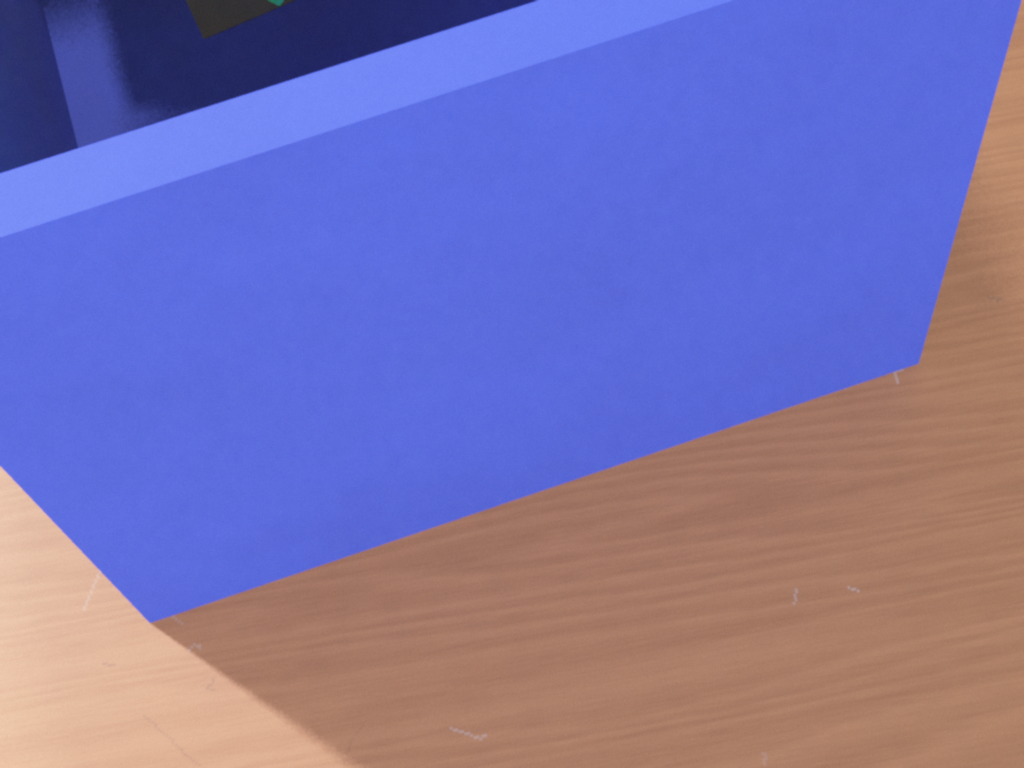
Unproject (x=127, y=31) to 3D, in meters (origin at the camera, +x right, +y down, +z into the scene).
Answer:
(-0.110, -0.101, 0.487)

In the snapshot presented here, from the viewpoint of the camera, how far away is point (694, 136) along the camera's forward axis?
0.979ft

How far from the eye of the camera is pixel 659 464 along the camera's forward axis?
0.42 metres

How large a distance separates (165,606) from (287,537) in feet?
0.12

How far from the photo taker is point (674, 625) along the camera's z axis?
400 mm

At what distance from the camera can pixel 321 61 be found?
0.48 meters

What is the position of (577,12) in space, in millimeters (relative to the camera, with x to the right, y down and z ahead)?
(10, -59, 269)

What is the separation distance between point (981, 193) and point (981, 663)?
0.13 metres

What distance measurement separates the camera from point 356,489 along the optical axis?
0.38 metres

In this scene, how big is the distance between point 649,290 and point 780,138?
4.9cm

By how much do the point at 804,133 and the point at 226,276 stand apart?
0.11 metres

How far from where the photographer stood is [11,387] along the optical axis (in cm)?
30.0

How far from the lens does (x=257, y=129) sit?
265 mm

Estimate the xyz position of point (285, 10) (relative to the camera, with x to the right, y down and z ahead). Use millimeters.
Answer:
(-65, -107, 485)

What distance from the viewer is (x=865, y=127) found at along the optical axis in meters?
0.31

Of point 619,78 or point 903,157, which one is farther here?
point 903,157

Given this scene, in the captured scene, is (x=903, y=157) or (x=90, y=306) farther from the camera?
(x=903, y=157)

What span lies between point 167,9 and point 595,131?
0.24m

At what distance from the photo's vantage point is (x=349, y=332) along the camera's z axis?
320 mm

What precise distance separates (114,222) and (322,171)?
3.4 cm
